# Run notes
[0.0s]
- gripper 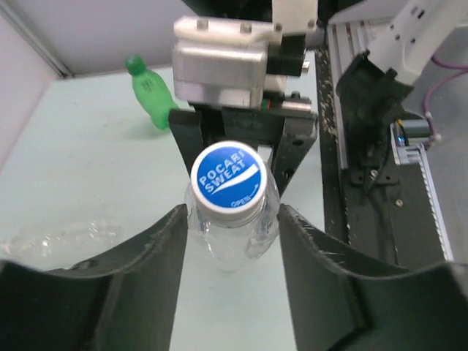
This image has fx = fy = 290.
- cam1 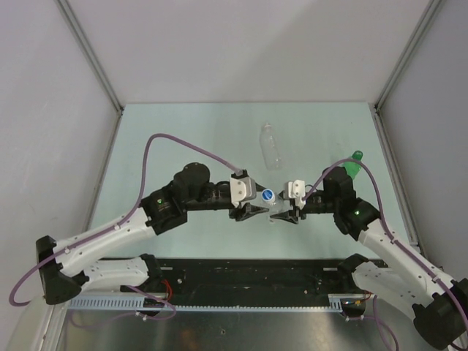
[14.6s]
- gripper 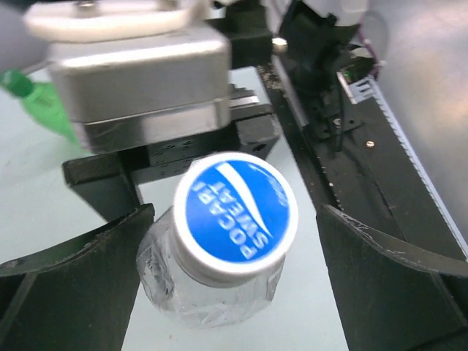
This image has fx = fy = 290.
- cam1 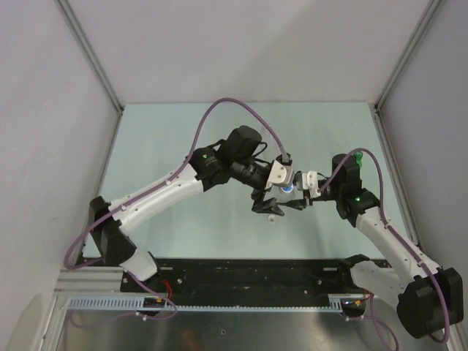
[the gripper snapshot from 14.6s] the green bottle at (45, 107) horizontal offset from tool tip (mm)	left: 257
